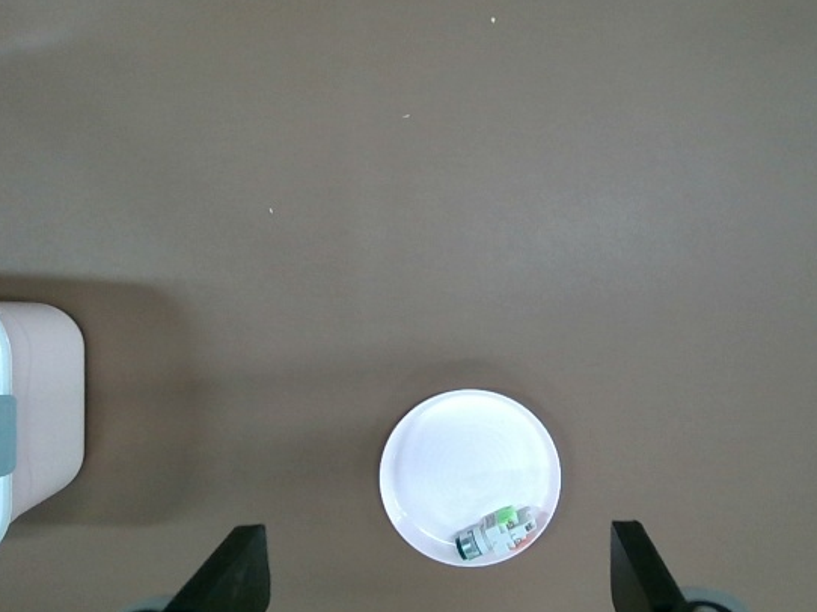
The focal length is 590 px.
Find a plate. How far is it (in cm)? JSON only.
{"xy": [469, 454], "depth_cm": 60.5}
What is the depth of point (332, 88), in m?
0.58
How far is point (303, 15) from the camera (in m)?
0.58
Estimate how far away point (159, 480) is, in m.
0.61
